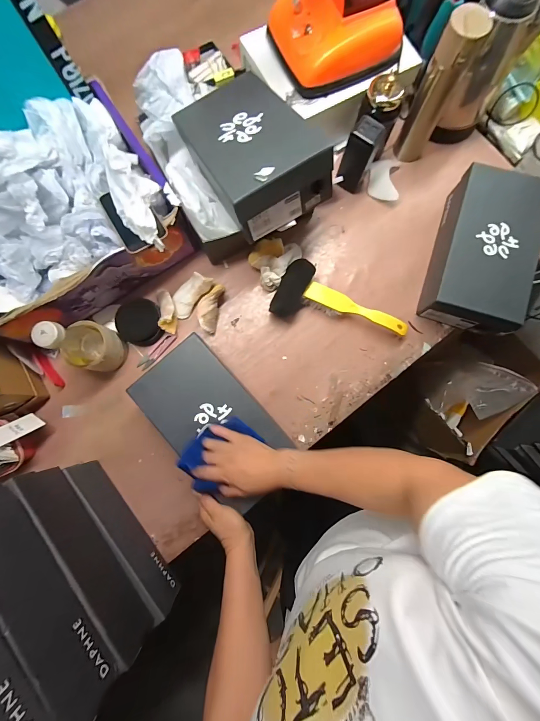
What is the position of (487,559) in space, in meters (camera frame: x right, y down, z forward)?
(0.136, 0.125, 0.182)

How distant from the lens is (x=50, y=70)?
0.499m

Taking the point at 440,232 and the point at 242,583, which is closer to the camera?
the point at 242,583

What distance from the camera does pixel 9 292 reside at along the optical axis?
56.0 cm

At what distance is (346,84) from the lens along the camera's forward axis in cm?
58.1

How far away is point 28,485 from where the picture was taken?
450 millimetres

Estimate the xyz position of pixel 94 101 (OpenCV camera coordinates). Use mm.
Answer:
(-317, -470, 557)

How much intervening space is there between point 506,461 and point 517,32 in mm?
996

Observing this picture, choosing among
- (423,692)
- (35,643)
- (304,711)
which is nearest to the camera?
(423,692)

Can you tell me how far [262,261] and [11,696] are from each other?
659 millimetres

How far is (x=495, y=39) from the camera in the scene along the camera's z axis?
20.72 inches

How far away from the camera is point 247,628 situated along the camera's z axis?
384 millimetres

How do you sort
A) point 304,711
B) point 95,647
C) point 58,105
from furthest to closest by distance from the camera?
point 58,105
point 95,647
point 304,711

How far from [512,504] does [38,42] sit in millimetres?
827

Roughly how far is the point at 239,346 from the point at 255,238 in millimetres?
216

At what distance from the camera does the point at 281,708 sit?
0.217 m

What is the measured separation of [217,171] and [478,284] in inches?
19.92

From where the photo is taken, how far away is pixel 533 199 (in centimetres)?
54.8

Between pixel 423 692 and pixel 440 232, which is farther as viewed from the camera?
pixel 440 232

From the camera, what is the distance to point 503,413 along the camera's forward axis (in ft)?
2.954

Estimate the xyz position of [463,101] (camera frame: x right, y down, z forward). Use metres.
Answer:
(0.412, -0.549, 0.628)

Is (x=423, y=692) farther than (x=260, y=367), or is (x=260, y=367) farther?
(x=260, y=367)

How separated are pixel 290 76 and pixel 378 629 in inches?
32.64
